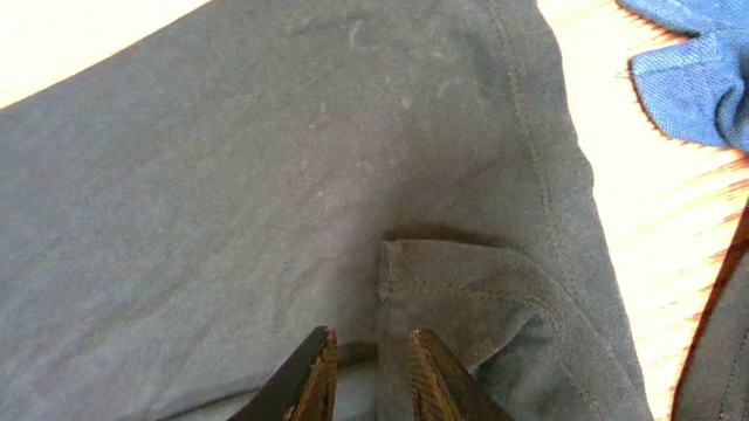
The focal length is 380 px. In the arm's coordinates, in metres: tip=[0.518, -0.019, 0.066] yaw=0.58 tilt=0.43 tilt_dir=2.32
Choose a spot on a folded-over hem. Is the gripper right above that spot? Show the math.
Folded-over hem: pixel (469, 275)
Where the gripper would land: (384, 290)
Error right in the picture ≈ 0.036 m
Error up in the picture ≈ 0.007 m
Picture right, in the arm's axes = (cos(yaw), sin(yaw)) = (cos(0.58), sin(0.58)) = (0.836, 0.548)
Picture up, in the arm's axes = (-sin(yaw), cos(yaw)) = (-0.548, 0.836)
Move = error right × picture right + error up × picture up = 0.036 × (0.836, 0.548) + 0.007 × (-0.548, 0.836) = (0.026, 0.026) m
Target = tip + move = (0.518, -0.019) + (0.026, 0.026) = (0.544, 0.007) m
Distance to move = √(0.026² + 0.026²) = 0.037 m
Lined up (within 0.02 m)? 0.037 ≥ 0.02, so no
